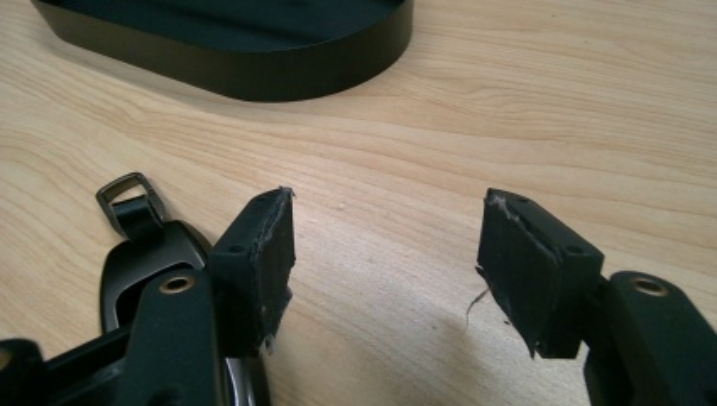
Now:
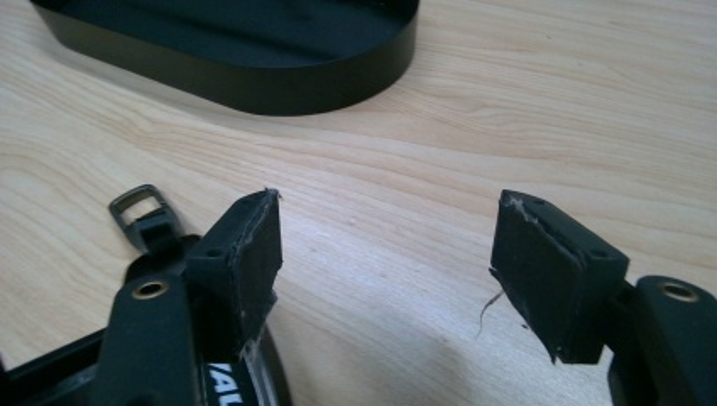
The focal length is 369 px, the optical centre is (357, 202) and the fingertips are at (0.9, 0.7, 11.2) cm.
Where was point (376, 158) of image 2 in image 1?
[368, 142]
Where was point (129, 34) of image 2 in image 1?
[121, 23]
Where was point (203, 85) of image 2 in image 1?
[196, 73]
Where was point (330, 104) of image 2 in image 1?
[324, 88]
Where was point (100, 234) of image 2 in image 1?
[87, 222]
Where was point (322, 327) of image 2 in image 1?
[306, 313]
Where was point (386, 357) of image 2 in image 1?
[372, 345]
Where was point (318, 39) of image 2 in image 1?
[314, 24]
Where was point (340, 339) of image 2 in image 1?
[325, 326]
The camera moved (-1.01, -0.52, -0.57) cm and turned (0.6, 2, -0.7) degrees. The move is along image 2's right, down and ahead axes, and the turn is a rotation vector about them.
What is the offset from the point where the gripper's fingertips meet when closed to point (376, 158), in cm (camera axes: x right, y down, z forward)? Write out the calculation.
In image 1: (368, 142)
Lens distortion: small
Without the rotation = (368, 142) rotated by (-0.6, -2, 0.7) degrees = (356, 146)
Shift in x = 356 - 376 = -20 px
Pixels from centre = 356 - 357 = -1 px
Depth = (focal length * move right - pixels from centre * move ahead) / shift = (369 * (-1.01) - (-1) * (-0.57)) / (-20) = (-372.69 - 0.57) / (-20) = -373.26 / (-20) = 18.7 cm
Right of the camera = (x - centre x) * depth / focal length = (376 - 357) * 18.7 / 369 = 1.0 cm
Down from the camera = (y - centre y) * depth / focal length = (158 - 202) * 18.7 / 369 = -2.2 cm
From the fingertips = (right, down, depth) - fingertips = (1.0, -2.2, 18.7) - (0.9, 0.7, 11.2) = (0.1, -2.9, 7.5) cm
Would closing now pinch that exact spot? no
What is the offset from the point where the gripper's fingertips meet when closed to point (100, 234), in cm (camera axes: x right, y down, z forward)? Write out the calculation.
In image 1: (87, 222)
Lens distortion: small
Without the rotation = (87, 222) rotated by (-0.6, -2, 0.7) degrees = (66, 223)
Shift in x = 66 - 100 = -34 px
Pixels from centre = 66 - 357 = -291 px
Depth = (focal length * move right - pixels from centre * move ahead) / shift = (369 * (-1.01) - (-291) * (-0.57)) / (-34) = (-372.69 - 165.87) / (-34) = -538.56 / (-34) = 15.8 cm
Right of the camera = (x - centre x) * depth / focal length = (100 - 357) * 15.8 / 369 = -11.0 cm
Down from the camera = (y - centre y) * depth / focal length = (234 - 202) * 15.8 / 369 = 1.4 cm
From the fingertips = (right, down, depth) - fingertips = (-11.0, 1.4, 15.8) - (0.9, 0.7, 11.2) = (-11.9, 0.7, 4.6) cm
Would closing now pinch that exact spot? no
